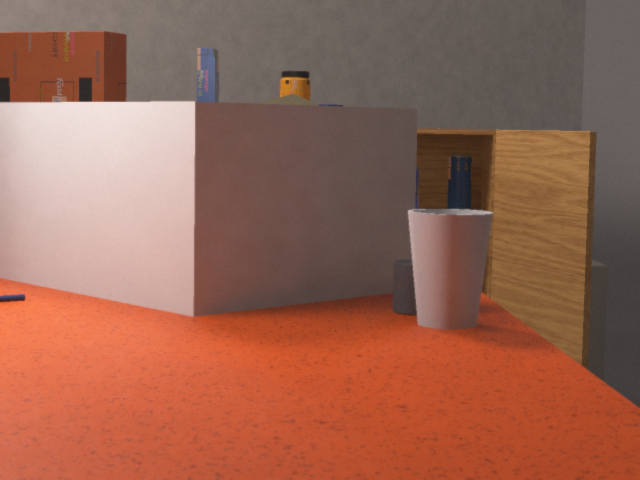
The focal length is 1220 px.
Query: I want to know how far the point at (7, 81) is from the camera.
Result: about 62.1 inches
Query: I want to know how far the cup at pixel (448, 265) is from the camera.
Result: about 36.3 inches
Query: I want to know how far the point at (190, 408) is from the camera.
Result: about 25.9 inches
